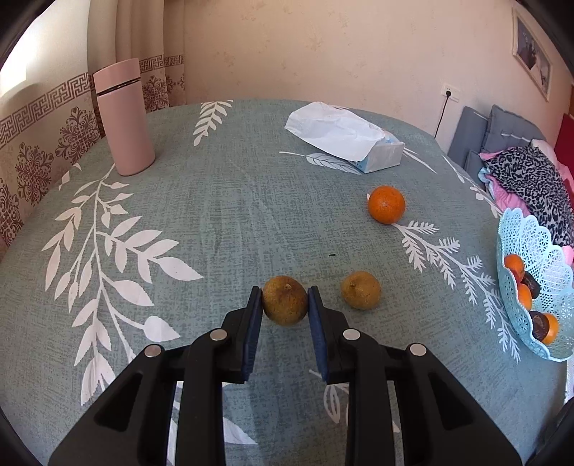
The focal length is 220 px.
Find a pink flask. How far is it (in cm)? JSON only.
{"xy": [124, 118], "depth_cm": 19.2}
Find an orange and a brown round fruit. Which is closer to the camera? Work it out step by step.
Orange: at (386, 204), depth ≈ 19.6 cm
Brown round fruit: at (285, 303), depth ≈ 11.0 cm
Comparison: 11.0 < 19.6
Closer to the camera: brown round fruit
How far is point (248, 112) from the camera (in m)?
0.356
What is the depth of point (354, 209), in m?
0.223
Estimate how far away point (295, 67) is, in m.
0.832
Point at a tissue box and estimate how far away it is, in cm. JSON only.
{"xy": [346, 137], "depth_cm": 25.0}
